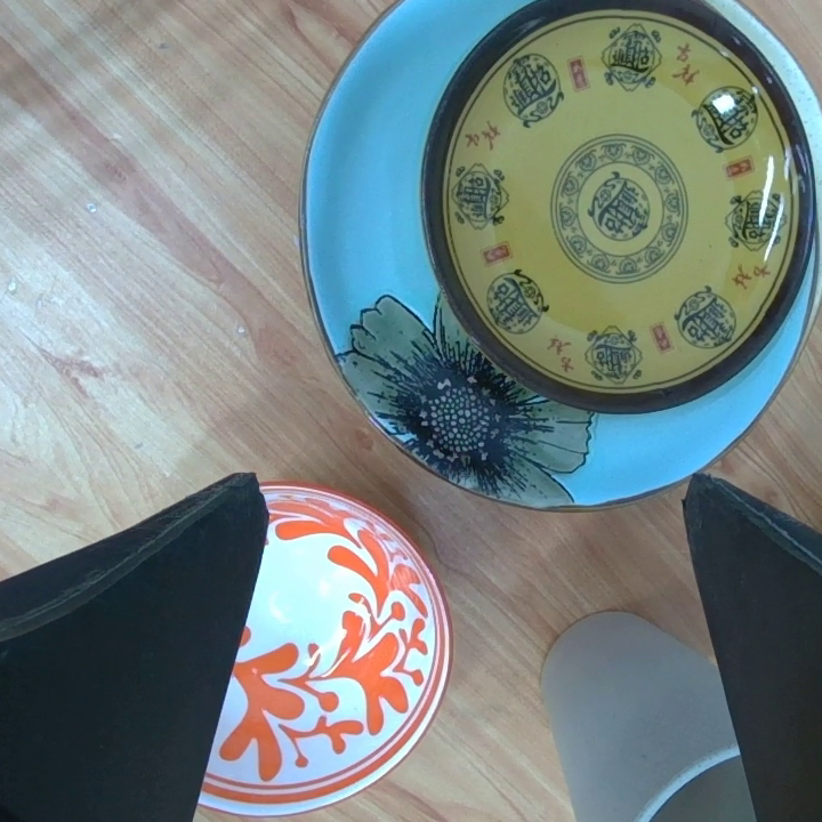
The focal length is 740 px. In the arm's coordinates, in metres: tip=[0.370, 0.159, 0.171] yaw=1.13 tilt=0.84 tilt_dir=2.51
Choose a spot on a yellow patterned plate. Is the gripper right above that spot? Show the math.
Yellow patterned plate: pixel (614, 207)
Going straight down, the gripper lands at: (414, 438)
Error right in the image ≈ 0.078 m
Error up in the image ≈ 0.085 m
Image right, in the arm's axes = (cos(yaw), sin(yaw)) = (cos(1.13), sin(1.13)) = (0.427, 0.904)
Image up, in the arm's axes = (-sin(yaw), cos(yaw)) = (-0.904, 0.427)
Move = error right × image right + error up × image up = 0.078 × (0.427, 0.904) + 0.085 × (-0.904, 0.427) = (-0.044, 0.107) m
Goal = tip + move = (0.370, 0.159) + (-0.044, 0.107) = (0.326, 0.266) m
Distance to move = √((-0.044)² + 0.107²) = 0.116 m
Lined up (within 0.02 m)? 0.116 ≥ 0.02, so no
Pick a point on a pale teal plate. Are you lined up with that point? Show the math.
Pale teal plate: pixel (375, 207)
Going straight down, the gripper lands at: (414, 438)
Error right in the image ≈ -0.012 m
Error up in the image ≈ 0.081 m
Image right, in the arm's axes = (cos(yaw), sin(yaw)) = (cos(1.13), sin(1.13)) = (0.427, 0.904)
Image up, in the arm's axes = (-sin(yaw), cos(yaw)) = (-0.904, 0.427)
Move = error right × image right + error up × image up = -0.012 × (0.427, 0.904) + 0.081 × (-0.904, 0.427) = (-0.078, 0.024) m
Goal = tip + move = (0.370, 0.159) + (-0.078, 0.024) = (0.292, 0.183) m
Distance to move = √((-0.078)² + 0.024²) = 0.082 m
Lined up (within 0.02 m)? 0.082 ≥ 0.02, so no
